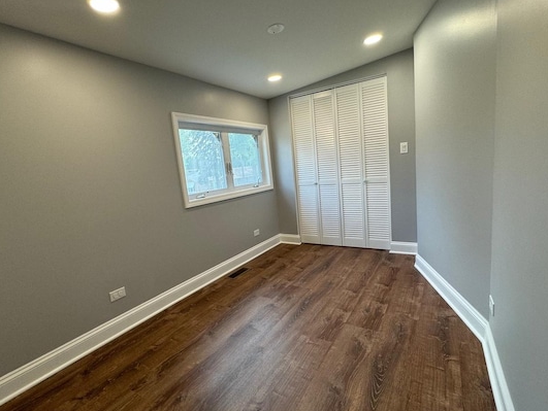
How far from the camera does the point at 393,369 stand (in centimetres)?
157

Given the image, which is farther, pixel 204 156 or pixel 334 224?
pixel 334 224

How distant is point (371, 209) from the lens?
3.58 meters

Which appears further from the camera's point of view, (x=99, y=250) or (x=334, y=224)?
(x=334, y=224)

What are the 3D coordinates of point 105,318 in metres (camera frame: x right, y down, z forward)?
(-1.39, 0.93, 2.04)

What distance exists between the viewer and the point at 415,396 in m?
1.39

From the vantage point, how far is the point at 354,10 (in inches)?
77.9

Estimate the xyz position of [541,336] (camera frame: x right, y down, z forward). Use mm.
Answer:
(868, 428, 874)

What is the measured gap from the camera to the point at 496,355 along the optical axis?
4.74ft

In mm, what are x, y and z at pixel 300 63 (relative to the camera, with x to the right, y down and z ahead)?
(286, -1577, 2841)

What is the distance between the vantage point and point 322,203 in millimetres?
3952

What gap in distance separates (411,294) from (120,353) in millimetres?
2501

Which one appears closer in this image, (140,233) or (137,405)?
(137,405)

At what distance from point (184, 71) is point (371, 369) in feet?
9.88

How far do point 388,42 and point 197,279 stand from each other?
10.7 feet

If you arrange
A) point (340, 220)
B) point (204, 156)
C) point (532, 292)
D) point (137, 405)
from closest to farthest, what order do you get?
point (532, 292), point (137, 405), point (204, 156), point (340, 220)

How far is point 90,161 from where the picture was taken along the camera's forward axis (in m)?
1.95

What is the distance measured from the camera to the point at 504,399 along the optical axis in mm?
1235

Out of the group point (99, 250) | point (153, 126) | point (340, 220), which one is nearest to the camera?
point (99, 250)

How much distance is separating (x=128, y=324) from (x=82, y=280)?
0.59 m

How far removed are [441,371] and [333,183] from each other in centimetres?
261

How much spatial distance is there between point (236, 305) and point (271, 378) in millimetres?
960

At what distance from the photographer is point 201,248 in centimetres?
290
